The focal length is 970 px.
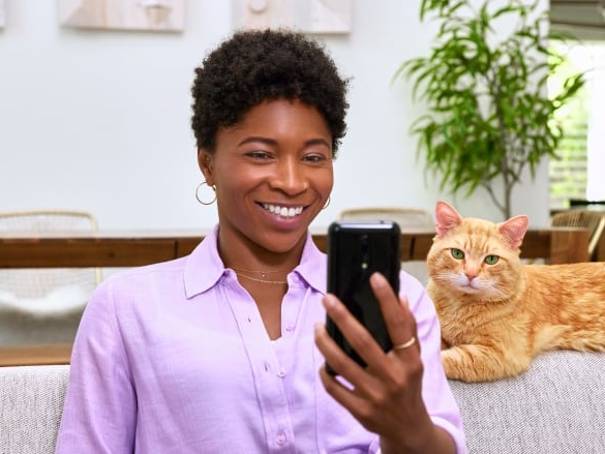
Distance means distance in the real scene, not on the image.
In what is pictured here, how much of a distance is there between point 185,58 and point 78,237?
2.06 metres

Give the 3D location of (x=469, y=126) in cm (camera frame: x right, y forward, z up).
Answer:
(82, 476, 49)

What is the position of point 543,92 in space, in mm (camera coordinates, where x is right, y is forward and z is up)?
(1257, 5023, 702)

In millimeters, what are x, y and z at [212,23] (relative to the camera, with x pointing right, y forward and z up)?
(-439, 4764, 994)

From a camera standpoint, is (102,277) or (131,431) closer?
(131,431)

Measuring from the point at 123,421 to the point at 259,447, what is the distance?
0.17m

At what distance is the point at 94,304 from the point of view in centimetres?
123

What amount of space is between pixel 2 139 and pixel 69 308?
1.35 metres

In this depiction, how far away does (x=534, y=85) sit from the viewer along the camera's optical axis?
4990 millimetres

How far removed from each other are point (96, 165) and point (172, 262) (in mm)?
3520

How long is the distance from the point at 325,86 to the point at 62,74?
3668 millimetres

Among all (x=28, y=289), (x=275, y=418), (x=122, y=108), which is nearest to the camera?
(x=275, y=418)

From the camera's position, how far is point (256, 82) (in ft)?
3.95

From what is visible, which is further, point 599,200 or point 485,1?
point 599,200

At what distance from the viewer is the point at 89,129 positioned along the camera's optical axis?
470 cm

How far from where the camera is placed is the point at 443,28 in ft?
15.7

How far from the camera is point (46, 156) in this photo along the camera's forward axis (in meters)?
4.68

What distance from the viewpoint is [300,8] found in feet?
15.7

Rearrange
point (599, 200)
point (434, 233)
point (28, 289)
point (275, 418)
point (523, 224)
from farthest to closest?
point (599, 200)
point (28, 289)
point (434, 233)
point (523, 224)
point (275, 418)

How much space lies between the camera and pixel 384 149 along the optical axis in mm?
4913

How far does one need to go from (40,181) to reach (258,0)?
1.36m

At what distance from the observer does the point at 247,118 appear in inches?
47.3
